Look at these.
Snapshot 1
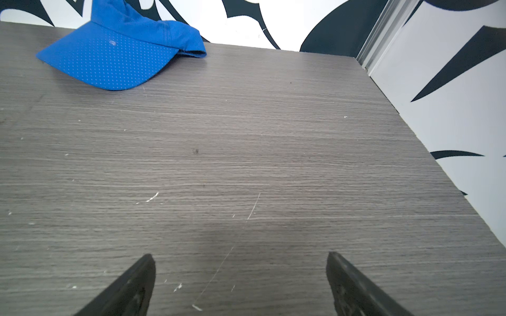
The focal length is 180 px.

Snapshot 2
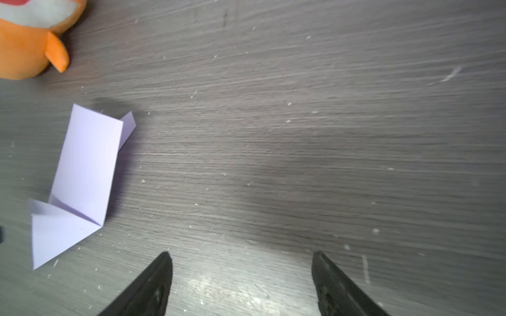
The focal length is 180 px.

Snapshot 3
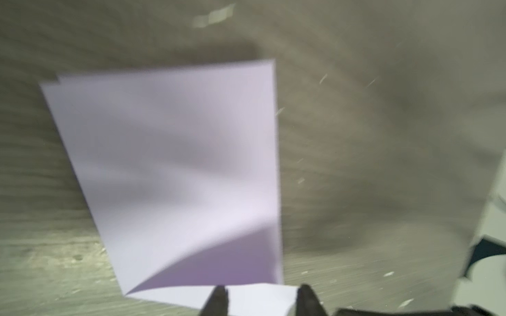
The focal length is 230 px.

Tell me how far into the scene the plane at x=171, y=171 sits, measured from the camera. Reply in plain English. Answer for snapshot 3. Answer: Maybe 4.8 in.
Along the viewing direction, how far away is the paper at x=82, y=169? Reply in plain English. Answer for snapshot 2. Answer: Estimated at 7.6 in.
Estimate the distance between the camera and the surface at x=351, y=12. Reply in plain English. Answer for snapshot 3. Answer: That's 6.4 in.
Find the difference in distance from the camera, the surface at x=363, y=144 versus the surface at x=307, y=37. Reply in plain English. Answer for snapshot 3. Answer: Estimated 2.1 in.
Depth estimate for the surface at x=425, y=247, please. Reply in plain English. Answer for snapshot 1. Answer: Approximately 6.3 in.
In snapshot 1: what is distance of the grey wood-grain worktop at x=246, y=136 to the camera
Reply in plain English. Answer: Looks like 8.5 in.
